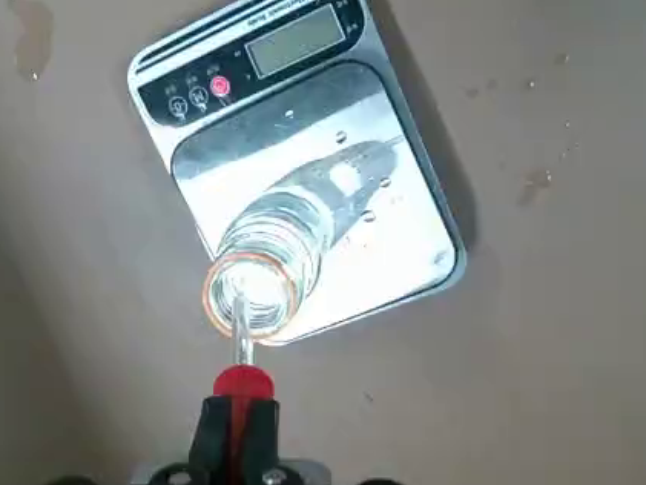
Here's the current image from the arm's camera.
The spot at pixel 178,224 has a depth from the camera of 39.4cm.
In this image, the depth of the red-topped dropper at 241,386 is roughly 15.5cm.
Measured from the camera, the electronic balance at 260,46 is 33.6cm away.
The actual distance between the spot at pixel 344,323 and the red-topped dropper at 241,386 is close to 23.2cm.
